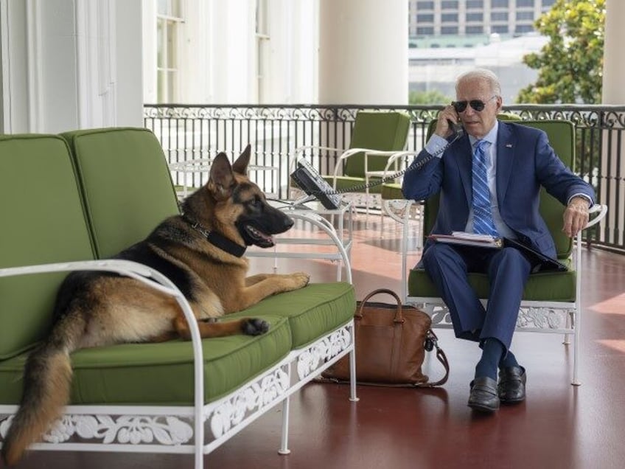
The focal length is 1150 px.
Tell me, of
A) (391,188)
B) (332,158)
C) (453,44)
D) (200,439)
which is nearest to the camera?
(200,439)

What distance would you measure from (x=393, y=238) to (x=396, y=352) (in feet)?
15.9

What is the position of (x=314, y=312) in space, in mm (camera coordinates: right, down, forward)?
(6, 240, 3553)

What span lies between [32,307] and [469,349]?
8.03 ft

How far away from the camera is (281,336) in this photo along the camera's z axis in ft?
10.5

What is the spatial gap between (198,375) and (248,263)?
1.05 metres

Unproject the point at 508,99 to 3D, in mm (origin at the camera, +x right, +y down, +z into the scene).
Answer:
(8384, -5763, 49406)

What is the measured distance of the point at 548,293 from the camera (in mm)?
4332

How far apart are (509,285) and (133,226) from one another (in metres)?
1.36

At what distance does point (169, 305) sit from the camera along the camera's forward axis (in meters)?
3.10

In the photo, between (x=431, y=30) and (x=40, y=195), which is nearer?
(x=40, y=195)

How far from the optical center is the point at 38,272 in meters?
2.88

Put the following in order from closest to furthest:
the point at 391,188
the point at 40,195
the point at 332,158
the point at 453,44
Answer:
the point at 40,195
the point at 391,188
the point at 332,158
the point at 453,44

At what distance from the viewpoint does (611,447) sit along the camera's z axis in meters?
3.62

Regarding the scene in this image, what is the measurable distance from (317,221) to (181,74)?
9576 mm

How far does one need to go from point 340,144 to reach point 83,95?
23.2 feet

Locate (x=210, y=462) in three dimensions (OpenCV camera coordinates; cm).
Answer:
(-30, 67, 341)

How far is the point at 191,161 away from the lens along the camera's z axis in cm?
723

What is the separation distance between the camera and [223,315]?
3490mm

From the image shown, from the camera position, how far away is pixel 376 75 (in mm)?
11469

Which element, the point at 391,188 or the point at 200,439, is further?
the point at 391,188

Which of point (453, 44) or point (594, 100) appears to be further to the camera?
point (453, 44)

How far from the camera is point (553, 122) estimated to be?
15.9ft
